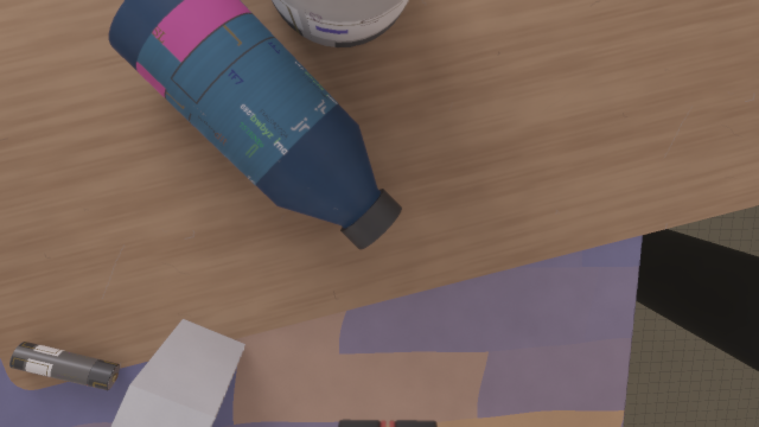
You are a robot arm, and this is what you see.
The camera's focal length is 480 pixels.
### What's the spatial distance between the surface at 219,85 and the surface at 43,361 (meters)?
0.180

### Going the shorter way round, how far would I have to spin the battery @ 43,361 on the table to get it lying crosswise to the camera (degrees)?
18

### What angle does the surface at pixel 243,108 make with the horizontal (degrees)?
6

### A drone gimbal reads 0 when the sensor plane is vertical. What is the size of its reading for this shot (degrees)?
79

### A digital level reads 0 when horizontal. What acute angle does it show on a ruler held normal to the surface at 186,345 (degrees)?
0

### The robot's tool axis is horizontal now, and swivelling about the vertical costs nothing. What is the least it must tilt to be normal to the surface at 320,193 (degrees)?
58

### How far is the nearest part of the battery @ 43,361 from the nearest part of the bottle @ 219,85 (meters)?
0.131

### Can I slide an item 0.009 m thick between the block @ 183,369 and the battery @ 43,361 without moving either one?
Yes.

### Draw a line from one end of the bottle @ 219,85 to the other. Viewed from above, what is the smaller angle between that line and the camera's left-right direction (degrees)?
46

